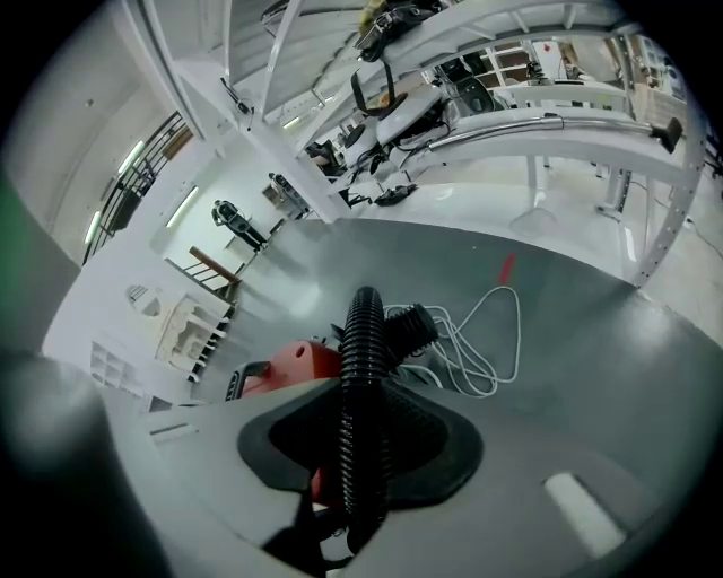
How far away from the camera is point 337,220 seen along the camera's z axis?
1628 millimetres

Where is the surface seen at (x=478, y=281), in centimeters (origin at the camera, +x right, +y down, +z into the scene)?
(39.2, -4.1, 50.8)

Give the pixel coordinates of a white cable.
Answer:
(488, 339)

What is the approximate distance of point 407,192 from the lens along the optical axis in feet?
4.171

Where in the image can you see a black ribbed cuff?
(415, 327)

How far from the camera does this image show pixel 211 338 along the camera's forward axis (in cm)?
202.5

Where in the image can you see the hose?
[364, 339]

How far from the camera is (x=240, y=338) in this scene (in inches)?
59.26

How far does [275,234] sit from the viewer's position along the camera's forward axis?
383.4cm

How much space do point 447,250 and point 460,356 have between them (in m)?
0.436

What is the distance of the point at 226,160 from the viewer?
9.493 ft

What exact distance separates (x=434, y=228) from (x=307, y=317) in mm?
846

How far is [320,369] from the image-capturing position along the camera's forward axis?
13.9 cm

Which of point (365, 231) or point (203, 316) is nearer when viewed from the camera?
point (365, 231)

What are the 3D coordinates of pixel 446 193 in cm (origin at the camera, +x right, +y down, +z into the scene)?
(60.1, -71.1, 103.1)

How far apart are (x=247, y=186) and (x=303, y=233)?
3.103m

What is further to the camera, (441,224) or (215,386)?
(215,386)

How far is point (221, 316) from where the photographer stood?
2.080 metres

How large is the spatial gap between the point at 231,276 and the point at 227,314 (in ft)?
4.894

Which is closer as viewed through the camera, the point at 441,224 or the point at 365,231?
the point at 441,224
